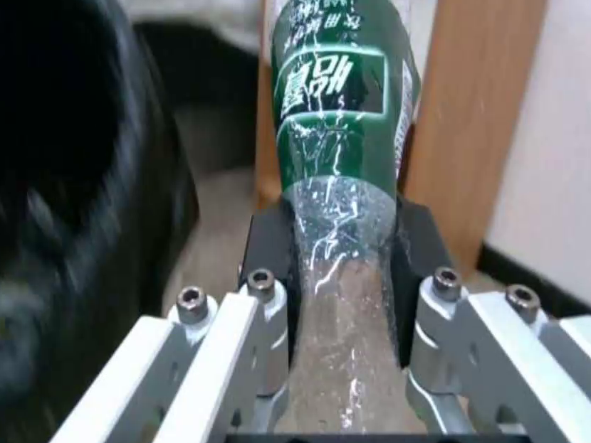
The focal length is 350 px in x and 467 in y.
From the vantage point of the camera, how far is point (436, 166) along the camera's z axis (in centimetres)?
48.8

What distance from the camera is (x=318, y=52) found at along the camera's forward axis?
4.24 inches

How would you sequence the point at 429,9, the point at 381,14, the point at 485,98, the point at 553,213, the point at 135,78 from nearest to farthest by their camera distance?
the point at 381,14 < the point at 135,78 < the point at 429,9 < the point at 485,98 < the point at 553,213

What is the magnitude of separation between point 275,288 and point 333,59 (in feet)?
0.184

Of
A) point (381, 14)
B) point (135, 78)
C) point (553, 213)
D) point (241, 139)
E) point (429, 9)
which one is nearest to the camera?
point (381, 14)

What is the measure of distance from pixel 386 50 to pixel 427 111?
14.23 inches

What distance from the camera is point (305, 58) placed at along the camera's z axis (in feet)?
0.358

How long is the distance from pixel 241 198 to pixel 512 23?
2.055 feet

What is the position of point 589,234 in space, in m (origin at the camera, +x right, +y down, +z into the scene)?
(0.504, 0.017, 0.582)

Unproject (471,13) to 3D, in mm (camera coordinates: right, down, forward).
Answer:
(219, -195, 422)

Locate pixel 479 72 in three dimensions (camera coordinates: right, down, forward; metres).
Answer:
(0.259, -0.157, 0.478)

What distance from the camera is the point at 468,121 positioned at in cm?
50.4

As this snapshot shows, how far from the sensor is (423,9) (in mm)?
399

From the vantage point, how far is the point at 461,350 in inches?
3.04

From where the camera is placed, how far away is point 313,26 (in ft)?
0.359

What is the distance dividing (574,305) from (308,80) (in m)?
0.722

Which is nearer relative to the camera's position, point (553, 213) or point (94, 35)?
point (94, 35)

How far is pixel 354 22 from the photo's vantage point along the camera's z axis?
107 millimetres

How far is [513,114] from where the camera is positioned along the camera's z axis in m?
0.591

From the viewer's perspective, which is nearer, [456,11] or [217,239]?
[456,11]

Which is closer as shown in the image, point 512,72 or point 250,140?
point 512,72

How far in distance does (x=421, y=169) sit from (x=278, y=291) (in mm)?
428

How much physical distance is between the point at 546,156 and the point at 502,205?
0.344 feet
